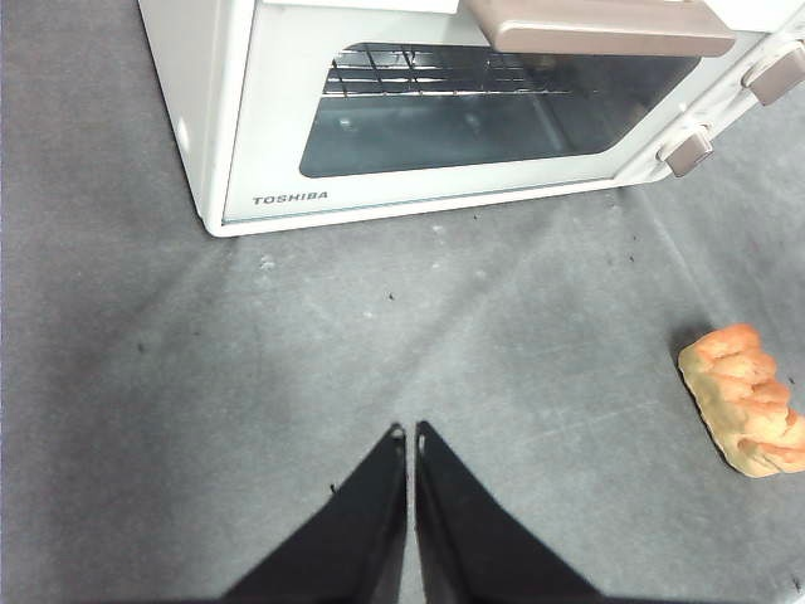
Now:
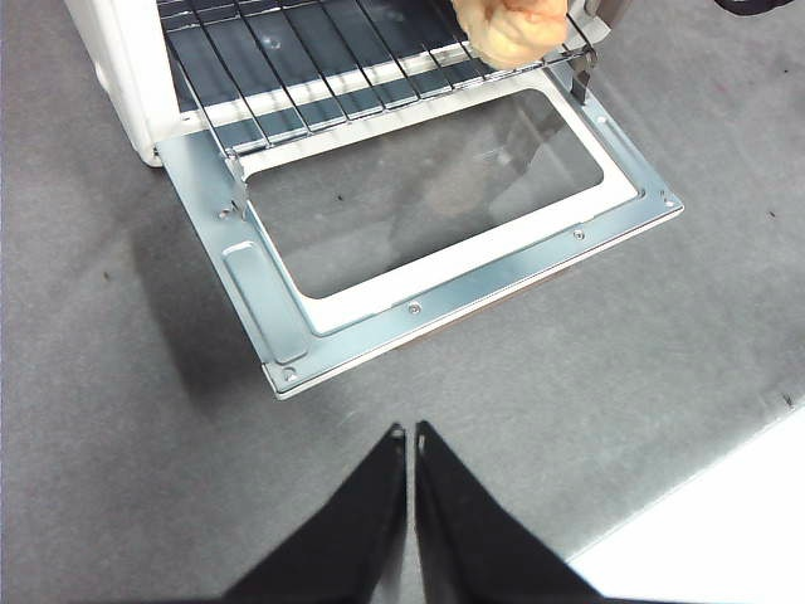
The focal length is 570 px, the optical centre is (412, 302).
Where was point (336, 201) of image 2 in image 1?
[386, 300]
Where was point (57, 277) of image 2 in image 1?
[83, 339]
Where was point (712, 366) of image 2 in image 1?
[730, 536]
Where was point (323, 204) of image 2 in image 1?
[374, 301]
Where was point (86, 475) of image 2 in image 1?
[79, 582]
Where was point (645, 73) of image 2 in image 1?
[689, 217]
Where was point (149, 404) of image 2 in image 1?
[161, 505]
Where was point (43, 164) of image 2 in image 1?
[89, 207]
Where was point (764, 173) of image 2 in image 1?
[787, 337]
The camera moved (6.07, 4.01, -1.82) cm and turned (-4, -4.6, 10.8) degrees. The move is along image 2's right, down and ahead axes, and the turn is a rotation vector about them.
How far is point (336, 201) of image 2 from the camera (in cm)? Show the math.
Match in image 1: (386, 300)
Lens distortion: small
Corrected for the turn = (386, 300) rotated by (4, 4.6, -10.8) degrees = (428, 261)
Parallax in x = 428 - 336 = 92 px
Pixels from centre = 428 - 412 = 16 px
Depth = (focal length · move right - pixels from centre · move ahead) / parallax = (570 · 6.07 - 16 · (-1.82)) / 92 = (3459.9 - (-29.12)) / 92 = 3489.02 / 92 = 37.9 cm
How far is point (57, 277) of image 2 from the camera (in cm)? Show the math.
Match in image 1: (83, 339)
Lens distortion: small
Corrected for the turn = (83, 339) rotated by (4, 4.6, -10.8) degrees = (151, 353)
Parallax in x = 151 - 57 = 94 px
Pixels from centre = 151 - 412 = -261 px
Depth = (focal length · move right - pixels from centre · move ahead) / parallax = (570 · 6.07 - (-261) · (-1.82)) / 94 = (3459.9 - 475.02) / 94 = 2984.88 / 94 = 31.8 cm
